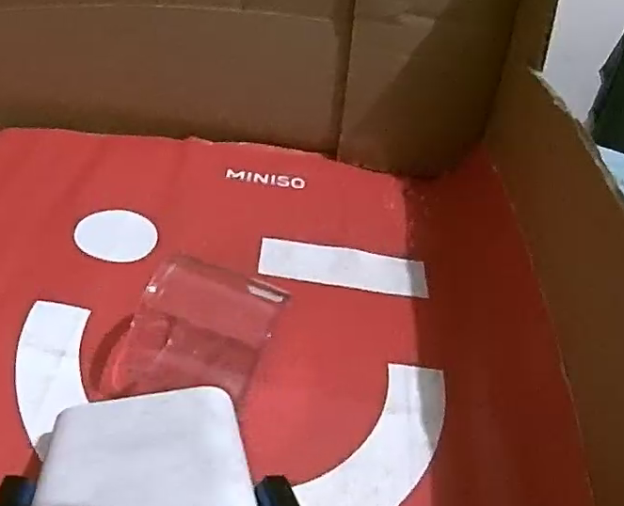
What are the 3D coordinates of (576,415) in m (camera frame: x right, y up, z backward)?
(0.076, -0.040, -0.144)

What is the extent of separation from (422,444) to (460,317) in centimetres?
5.6

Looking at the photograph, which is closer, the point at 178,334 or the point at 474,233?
the point at 178,334

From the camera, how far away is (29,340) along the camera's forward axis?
0.16 meters

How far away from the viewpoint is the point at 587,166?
0.16 meters

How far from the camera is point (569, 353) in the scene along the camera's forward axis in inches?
6.16

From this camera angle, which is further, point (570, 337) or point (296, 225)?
point (296, 225)

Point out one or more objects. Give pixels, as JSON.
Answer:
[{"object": "clear glass tumbler", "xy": [198, 330]}]

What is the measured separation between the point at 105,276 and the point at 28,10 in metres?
0.14

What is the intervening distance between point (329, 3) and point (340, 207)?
0.287 ft

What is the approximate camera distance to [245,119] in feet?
0.86

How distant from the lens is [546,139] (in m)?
0.19

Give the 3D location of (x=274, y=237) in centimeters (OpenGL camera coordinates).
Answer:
(-1.5, 0.6, -22.7)

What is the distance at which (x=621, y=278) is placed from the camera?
0.14 metres

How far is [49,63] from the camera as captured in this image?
0.802 ft

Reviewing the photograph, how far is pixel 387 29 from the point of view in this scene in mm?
234

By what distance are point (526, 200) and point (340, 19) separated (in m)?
0.10

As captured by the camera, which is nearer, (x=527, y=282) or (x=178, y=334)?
(x=178, y=334)
